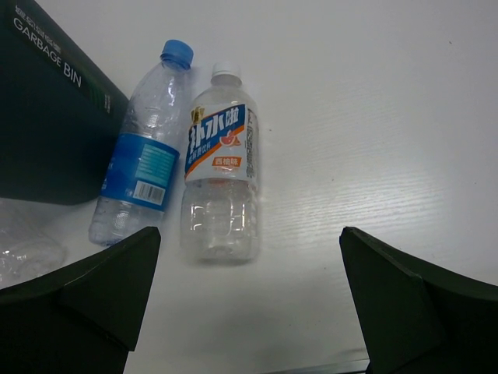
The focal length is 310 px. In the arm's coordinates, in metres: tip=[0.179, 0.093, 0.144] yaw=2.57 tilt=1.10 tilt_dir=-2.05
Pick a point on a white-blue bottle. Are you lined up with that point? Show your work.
White-blue bottle: pixel (132, 202)
Going straight down, the gripper lands at: (279, 250)
Offset right in the picture: about -0.128 m
Offset up in the picture: about 0.041 m
Picture right, in the arm's axes = (cos(yaw), sin(yaw)) = (cos(2.57), sin(2.57)) = (-0.841, 0.541)
Picture up, in the arm's axes = (-sin(yaw), cos(yaw)) = (-0.541, -0.841)
Move = offset right * picture right + offset up * picture up = -0.128 * (-0.841, 0.541) + 0.041 * (-0.541, -0.841) = (0.085, -0.104) m
Goal = tip + move = (0.179, 0.093) + (0.085, -0.104) = (0.264, -0.011) m
Distance to move = sqrt(0.085^2 + (-0.104)^2) = 0.134 m
Lined up (within 0.02 m)? 0.134 >= 0.02, so no
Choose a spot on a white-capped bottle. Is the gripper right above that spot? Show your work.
White-capped bottle: pixel (220, 204)
Going straight down, the gripper lands at: (279, 250)
Offset right in the picture: about -0.045 m
Offset up in the picture: about 0.037 m
Picture right, in the arm's axes = (cos(yaw), sin(yaw)) = (cos(2.57), sin(2.57)) = (-0.841, 0.541)
Picture up, in the arm's axes = (-sin(yaw), cos(yaw)) = (-0.541, -0.841)
Move = offset right * picture right + offset up * picture up = -0.045 * (-0.841, 0.541) + 0.037 * (-0.541, -0.841) = (0.018, -0.055) m
Goal = tip + move = (0.179, 0.093) + (0.018, -0.055) = (0.197, 0.038) m
Distance to move = sqrt(0.018^2 + (-0.055)^2) = 0.058 m
Lined up (within 0.02 m)? 0.058 >= 0.02, so no
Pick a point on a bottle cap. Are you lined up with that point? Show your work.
Bottle cap: pixel (177, 52)
Going straight down, the gripper lands at: (279, 250)
Offset right in the picture: about -0.098 m
Offset up in the picture: about 0.202 m
Picture right, in the arm's axes = (cos(yaw), sin(yaw)) = (cos(2.57), sin(2.57)) = (-0.841, 0.541)
Picture up, in the arm's axes = (-sin(yaw), cos(yaw)) = (-0.541, -0.841)
Move = offset right * picture right + offset up * picture up = -0.098 * (-0.841, 0.541) + 0.202 * (-0.541, -0.841) = (-0.027, -0.223) m
Goal = tip + move = (0.179, 0.093) + (-0.027, -0.223) = (0.152, -0.130) m
Distance to move = sqrt((-0.027)^2 + (-0.223)^2) = 0.225 m
Lined up (within 0.02 m)? 0.225 >= 0.02, so no
